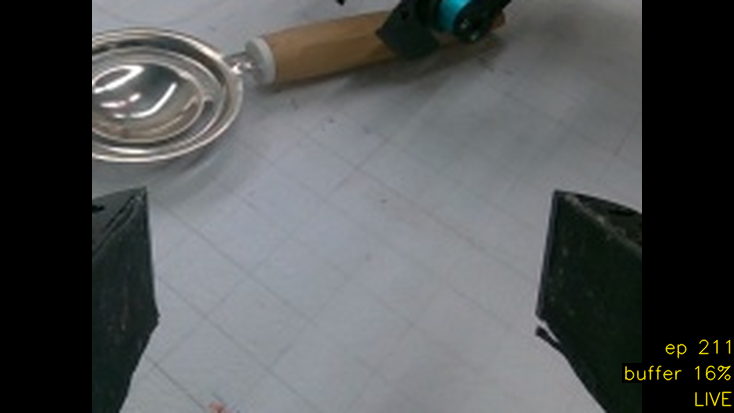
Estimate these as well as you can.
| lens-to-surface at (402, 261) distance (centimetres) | 19.6 |
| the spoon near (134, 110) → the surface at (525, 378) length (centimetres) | 15.1 |
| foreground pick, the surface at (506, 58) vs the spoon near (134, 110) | spoon near (134, 110) |
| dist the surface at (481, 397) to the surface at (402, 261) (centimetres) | 4.8 |
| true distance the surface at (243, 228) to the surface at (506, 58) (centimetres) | 15.0 |
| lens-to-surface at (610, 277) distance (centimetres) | 9.2 |
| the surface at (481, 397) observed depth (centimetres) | 17.3 |
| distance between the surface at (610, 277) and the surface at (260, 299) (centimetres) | 11.0 |
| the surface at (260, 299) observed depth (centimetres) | 17.6 |
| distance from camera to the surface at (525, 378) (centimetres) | 17.9 |
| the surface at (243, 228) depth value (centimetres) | 19.1 |
